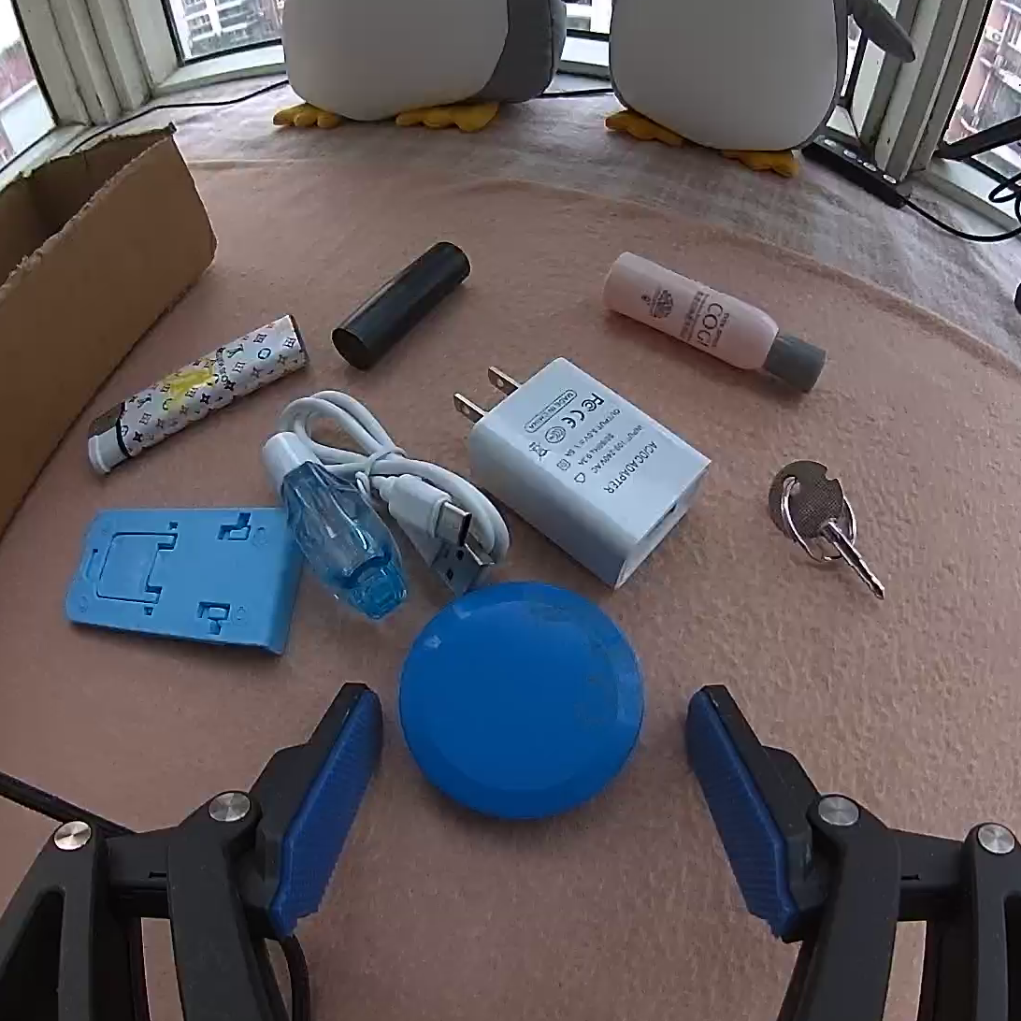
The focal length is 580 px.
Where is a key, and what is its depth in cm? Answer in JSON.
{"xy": [820, 522], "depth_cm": 13.8}
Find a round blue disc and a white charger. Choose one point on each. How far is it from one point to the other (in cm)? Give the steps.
Round blue disc: at (521, 699), depth ≈ 11.0 cm
White charger: at (586, 466), depth ≈ 12.4 cm
Gap across the image ≈ 4.9 cm
Depth gap = 12.4 - 11.0 = 1.4 cm
Distance = √(gap across the image² + depth gap²) = √(4.9² + 1.4²) = 5.1 cm
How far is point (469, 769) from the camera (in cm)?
10.4
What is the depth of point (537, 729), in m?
0.107
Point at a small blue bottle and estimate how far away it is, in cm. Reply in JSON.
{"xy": [343, 540], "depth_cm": 11.3}
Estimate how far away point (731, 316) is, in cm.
15.5
